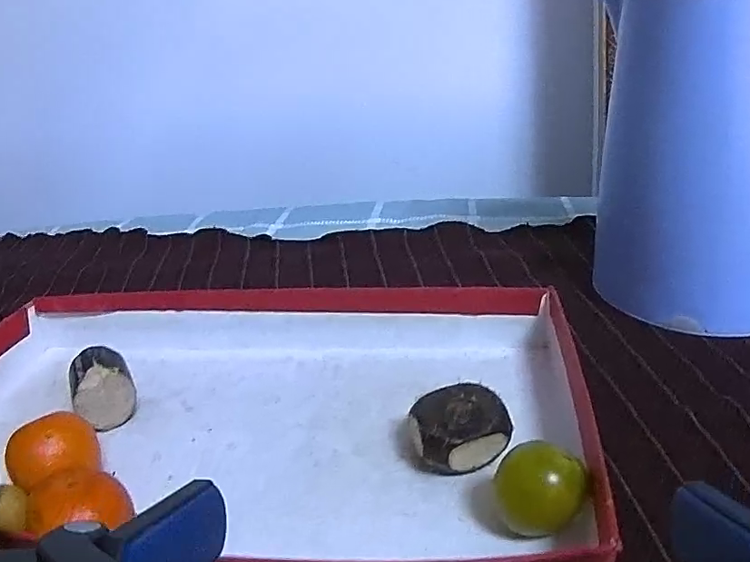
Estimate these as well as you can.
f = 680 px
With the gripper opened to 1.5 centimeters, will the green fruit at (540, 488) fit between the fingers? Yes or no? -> No
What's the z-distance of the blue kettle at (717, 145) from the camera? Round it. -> 35 centimeters
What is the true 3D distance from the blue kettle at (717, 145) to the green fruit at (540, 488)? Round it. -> 23 centimeters
